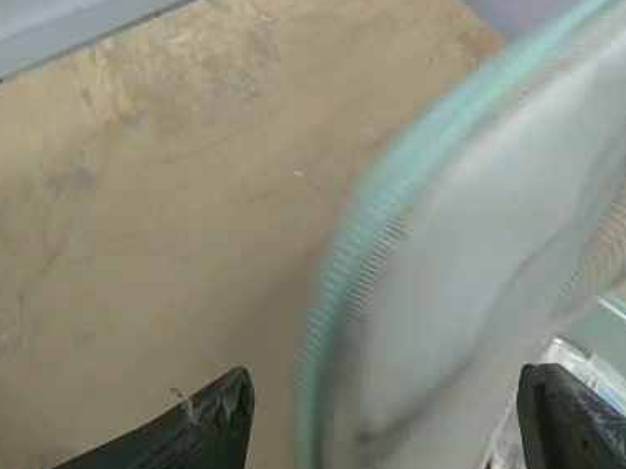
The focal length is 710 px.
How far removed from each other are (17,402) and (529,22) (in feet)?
1.811

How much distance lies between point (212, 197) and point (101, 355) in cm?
11.9

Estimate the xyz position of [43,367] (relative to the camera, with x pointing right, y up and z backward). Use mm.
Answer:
(-125, -64, -360)

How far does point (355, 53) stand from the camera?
0.563 m

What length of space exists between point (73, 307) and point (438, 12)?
41.6 centimetres

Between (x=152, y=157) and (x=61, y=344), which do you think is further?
(x=152, y=157)

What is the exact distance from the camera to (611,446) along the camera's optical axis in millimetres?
93

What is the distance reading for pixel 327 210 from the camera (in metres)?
0.471

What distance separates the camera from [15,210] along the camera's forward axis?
0.398m

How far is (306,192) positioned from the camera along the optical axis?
47.3 centimetres

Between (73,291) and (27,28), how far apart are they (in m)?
0.173

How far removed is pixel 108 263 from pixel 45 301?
37 mm

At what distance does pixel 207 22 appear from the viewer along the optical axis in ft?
1.705

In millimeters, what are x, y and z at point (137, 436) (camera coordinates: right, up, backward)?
(-26, -30, -111)

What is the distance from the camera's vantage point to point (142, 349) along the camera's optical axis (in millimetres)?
381

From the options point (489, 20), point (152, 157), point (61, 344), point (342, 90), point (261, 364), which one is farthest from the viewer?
point (489, 20)

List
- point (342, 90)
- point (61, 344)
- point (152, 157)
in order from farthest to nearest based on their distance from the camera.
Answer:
point (342, 90)
point (152, 157)
point (61, 344)

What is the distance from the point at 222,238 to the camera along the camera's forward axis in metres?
0.433

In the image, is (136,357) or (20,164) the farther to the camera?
(20,164)

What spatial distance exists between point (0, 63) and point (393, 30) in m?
0.297

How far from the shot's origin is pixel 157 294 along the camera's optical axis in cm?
40.0

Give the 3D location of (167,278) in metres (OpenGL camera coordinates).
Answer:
(-0.077, -0.024, -0.407)

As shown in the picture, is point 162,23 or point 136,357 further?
point 162,23
